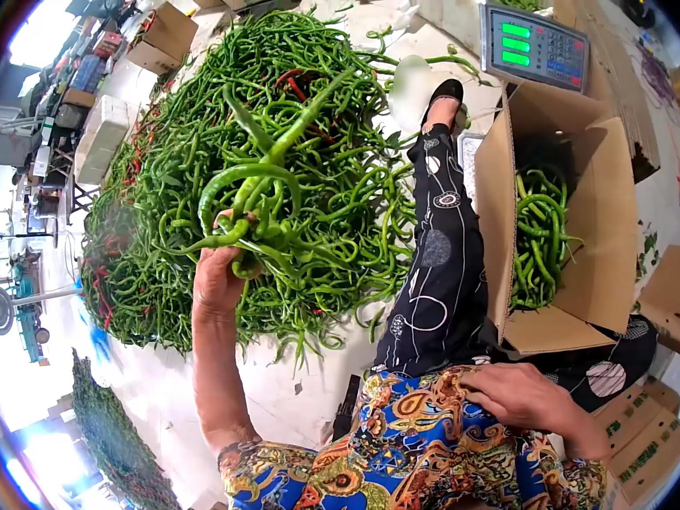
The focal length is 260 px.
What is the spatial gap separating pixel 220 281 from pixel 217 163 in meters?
0.478

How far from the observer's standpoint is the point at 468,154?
0.535 metres

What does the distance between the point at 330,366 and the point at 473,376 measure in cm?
56.4

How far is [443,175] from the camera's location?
0.375 m

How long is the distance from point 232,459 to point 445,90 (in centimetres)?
86.2

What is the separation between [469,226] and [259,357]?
2.619 ft

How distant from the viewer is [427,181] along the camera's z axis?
38.6cm

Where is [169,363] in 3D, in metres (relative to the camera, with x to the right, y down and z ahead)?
(-0.810, 0.506, 0.961)

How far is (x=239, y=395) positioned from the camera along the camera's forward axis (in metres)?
0.330

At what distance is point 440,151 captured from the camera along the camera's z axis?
42.0 cm

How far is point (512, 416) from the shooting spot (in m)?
0.202

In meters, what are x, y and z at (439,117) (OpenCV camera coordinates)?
(0.234, -0.330, 0.526)

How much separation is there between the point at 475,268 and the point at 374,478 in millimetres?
303

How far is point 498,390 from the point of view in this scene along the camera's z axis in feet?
0.734

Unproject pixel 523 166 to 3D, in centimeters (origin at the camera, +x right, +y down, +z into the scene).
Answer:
(34.1, -16.8, 38.0)

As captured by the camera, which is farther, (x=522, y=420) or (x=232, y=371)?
(x=232, y=371)

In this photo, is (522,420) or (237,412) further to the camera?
(237,412)

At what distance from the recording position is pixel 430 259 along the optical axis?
0.338 m

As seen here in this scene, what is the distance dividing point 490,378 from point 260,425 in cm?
98.6

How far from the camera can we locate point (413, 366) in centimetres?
37.6
